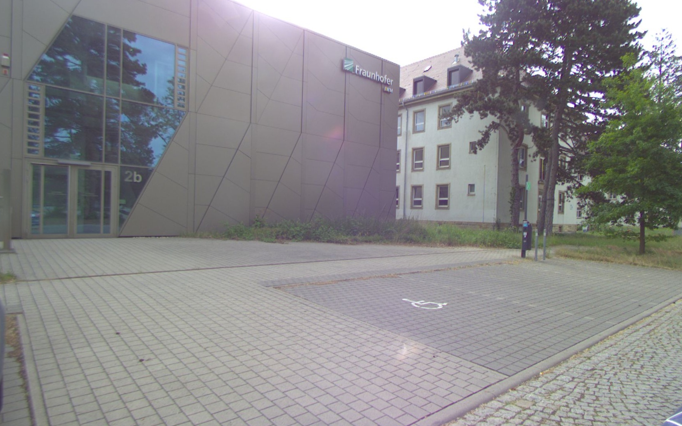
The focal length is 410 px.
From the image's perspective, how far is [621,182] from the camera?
709 inches

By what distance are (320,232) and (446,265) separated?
6.90 metres

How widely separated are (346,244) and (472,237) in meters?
6.96

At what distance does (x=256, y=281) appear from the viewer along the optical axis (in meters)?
8.21

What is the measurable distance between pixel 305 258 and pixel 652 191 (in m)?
14.0

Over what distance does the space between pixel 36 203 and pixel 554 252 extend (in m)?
19.6

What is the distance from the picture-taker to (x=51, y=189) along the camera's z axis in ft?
45.8

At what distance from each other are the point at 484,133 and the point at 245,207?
21.0m

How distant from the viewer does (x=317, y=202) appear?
20.9m

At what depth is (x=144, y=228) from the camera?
1569cm

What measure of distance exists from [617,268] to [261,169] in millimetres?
14262

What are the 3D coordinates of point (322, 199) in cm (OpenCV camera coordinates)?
(-97, -67, 2105)

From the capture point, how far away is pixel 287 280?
856 centimetres

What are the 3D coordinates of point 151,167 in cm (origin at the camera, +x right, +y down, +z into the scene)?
(-722, -166, 1581)

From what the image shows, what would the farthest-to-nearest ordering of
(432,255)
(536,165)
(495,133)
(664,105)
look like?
(536,165), (495,133), (664,105), (432,255)

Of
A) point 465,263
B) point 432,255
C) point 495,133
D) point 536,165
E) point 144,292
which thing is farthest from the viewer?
point 536,165

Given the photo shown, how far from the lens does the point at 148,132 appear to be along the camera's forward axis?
37333 millimetres

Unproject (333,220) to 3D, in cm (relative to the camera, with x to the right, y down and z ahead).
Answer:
(-33, 35, 1899)

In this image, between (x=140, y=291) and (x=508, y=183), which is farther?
(x=508, y=183)

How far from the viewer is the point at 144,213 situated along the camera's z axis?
15.7 meters

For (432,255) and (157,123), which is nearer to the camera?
(432,255)

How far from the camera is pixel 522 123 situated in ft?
90.5
